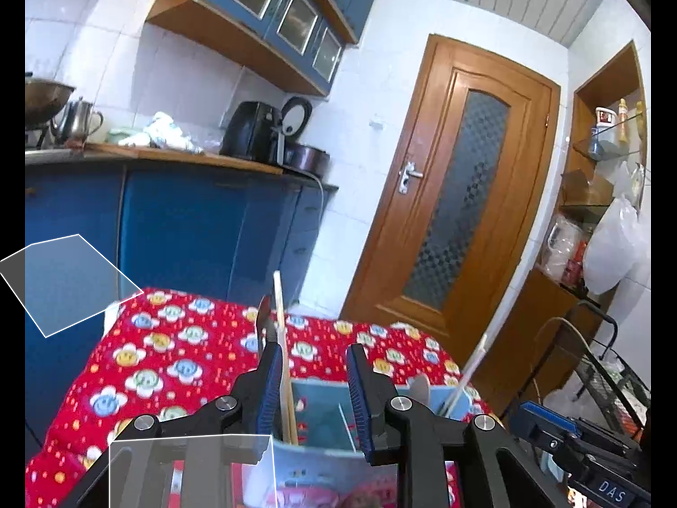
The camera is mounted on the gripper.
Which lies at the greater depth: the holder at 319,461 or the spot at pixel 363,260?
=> the spot at pixel 363,260
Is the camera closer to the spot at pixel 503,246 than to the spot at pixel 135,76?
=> no
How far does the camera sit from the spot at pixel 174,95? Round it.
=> 35 in
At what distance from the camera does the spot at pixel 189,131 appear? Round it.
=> 41 in
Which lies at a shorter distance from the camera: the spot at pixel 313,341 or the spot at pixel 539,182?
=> the spot at pixel 313,341
